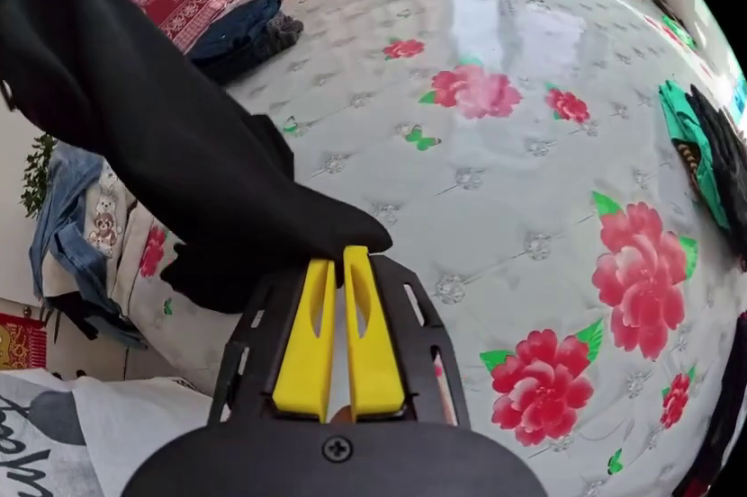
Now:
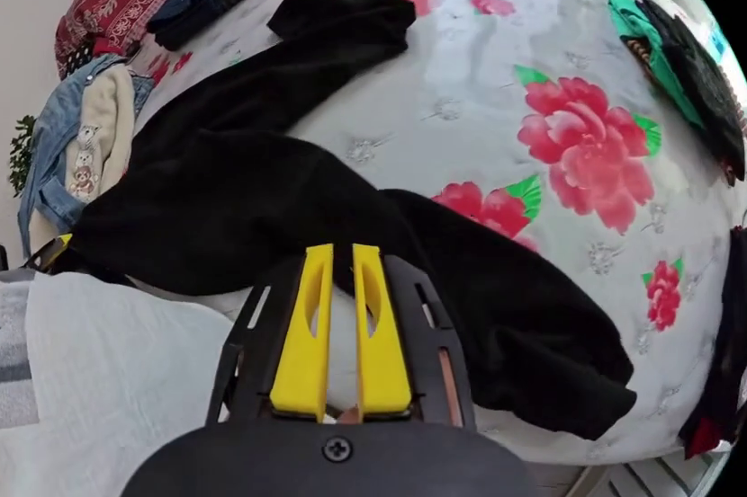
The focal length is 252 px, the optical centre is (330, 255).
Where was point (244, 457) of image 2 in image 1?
on the gripper
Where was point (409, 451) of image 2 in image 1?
on the gripper
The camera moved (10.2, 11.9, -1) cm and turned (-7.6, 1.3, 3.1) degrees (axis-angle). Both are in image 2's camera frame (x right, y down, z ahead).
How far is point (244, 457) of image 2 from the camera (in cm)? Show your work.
In image 1: it moves with the camera, so can't triangulate
Depth ≈ 4.2 cm
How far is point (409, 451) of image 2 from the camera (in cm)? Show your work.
In image 1: it moves with the camera, so can't triangulate
Depth ≈ 4.3 cm
